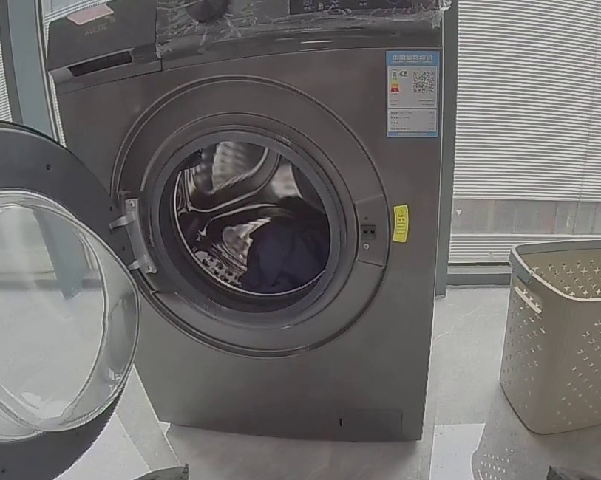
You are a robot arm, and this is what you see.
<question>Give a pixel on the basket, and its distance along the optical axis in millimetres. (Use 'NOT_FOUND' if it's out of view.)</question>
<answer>(594, 326), 534 mm</answer>
